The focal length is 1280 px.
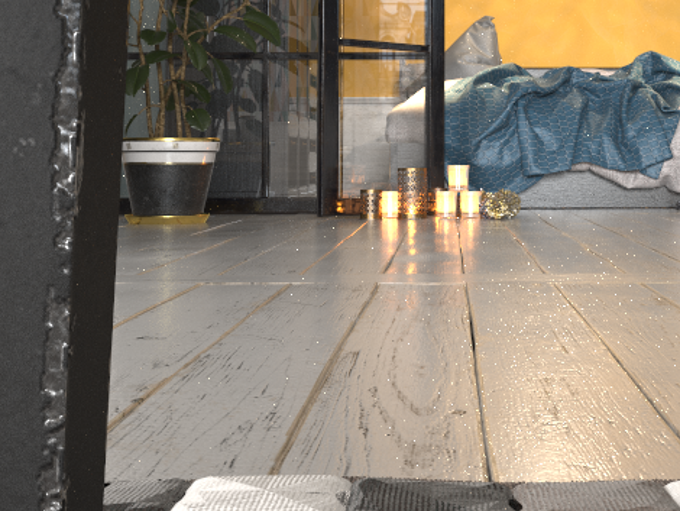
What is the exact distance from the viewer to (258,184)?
17.1 feet

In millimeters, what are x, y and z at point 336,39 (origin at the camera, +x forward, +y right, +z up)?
(4726, -17, 797)

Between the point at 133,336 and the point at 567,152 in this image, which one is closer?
the point at 133,336

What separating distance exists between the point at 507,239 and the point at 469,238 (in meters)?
0.12

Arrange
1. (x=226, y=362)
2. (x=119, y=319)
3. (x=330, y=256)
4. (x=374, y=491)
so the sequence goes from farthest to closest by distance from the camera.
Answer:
(x=330, y=256) > (x=119, y=319) > (x=226, y=362) > (x=374, y=491)

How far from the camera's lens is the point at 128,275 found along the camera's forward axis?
2529 mm

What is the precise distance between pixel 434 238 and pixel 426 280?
1.24 metres

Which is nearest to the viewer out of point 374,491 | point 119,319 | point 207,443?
point 374,491

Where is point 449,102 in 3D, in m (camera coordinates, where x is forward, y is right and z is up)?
(5.66, 0.48, 0.68)

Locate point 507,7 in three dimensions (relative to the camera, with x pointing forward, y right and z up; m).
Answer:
(7.68, 1.02, 1.50)

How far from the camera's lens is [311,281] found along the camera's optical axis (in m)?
2.38

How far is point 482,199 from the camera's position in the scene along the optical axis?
4837 mm

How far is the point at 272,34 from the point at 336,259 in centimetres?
197

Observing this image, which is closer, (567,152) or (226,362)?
(226,362)

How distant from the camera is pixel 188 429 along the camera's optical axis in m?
1.12

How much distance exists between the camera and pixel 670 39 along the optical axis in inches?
300

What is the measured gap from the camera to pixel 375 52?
192 inches

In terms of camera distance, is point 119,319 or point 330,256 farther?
point 330,256

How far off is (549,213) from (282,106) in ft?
3.81

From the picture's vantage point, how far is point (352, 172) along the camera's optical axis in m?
4.83

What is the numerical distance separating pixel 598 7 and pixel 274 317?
622cm

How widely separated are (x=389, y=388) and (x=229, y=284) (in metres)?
1.10

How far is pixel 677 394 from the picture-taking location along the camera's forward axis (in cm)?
122
